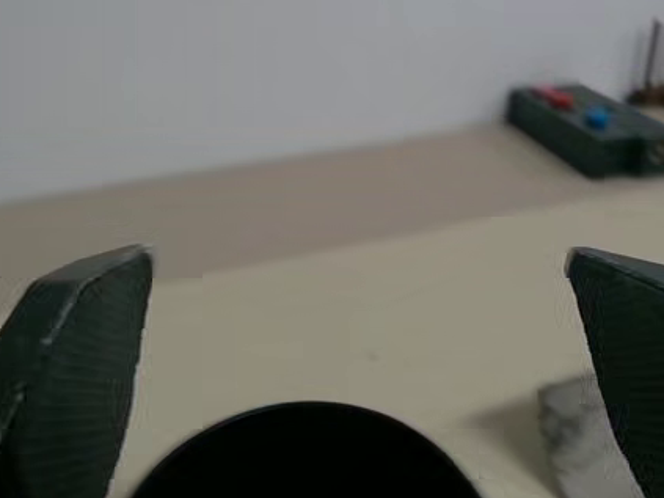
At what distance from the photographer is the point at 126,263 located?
89mm

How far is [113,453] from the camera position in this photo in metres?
0.09

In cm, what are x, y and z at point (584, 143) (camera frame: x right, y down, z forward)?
(23.3, -9.8, 57.3)

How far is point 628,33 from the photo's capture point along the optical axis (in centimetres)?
72.0

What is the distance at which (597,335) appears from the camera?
3.85 inches

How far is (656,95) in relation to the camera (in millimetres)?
739

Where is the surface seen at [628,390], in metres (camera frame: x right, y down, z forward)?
(0.041, 0.019, 0.088)

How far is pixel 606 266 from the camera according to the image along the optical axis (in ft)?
0.31

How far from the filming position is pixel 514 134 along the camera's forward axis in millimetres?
669

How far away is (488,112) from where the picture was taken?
70.9cm

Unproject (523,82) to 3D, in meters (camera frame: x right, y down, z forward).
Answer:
(0.220, -0.192, 0.706)

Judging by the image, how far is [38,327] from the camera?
6.8 centimetres

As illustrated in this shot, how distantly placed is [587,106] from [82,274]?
632 mm
